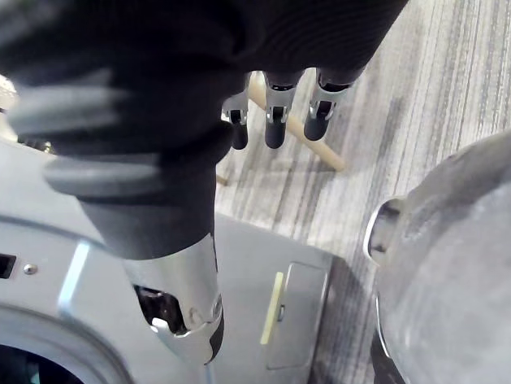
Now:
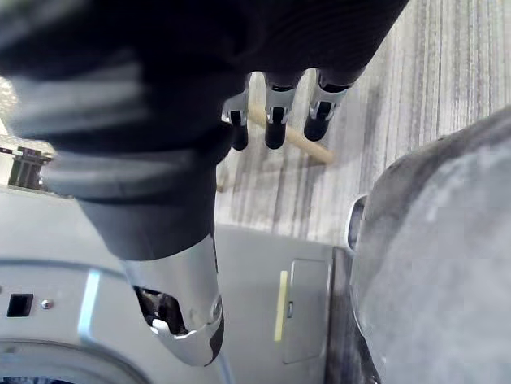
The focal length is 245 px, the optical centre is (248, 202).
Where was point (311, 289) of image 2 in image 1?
[305, 295]
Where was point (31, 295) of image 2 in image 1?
[13, 257]
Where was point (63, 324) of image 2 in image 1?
[44, 293]
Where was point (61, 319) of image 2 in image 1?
[42, 287]
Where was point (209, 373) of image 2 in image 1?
[189, 366]
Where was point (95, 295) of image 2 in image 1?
[82, 268]
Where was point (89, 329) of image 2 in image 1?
[70, 303]
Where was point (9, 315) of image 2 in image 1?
out of view
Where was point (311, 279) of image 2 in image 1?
[306, 285]
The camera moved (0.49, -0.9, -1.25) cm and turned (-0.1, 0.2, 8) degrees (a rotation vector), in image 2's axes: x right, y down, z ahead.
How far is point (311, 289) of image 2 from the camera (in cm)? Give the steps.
Match in image 1: (305, 295)
Lens distortion: small
Without the rotation = (305, 295) rotated by (0.1, -0.2, -8) degrees = (316, 286)
Shift in x = 316 − 311 = 5 px, too small to triangulate
Depth ≈ 40.1 cm
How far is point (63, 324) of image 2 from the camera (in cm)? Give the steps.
Match in image 1: (44, 293)
Lens distortion: small
Without the rotation = (44, 293) rotated by (0.1, -0.2, -8) degrees = (57, 320)
Shift in x = 57 − 63 = -6 px, too small to triangulate
Depth ≈ 20.1 cm
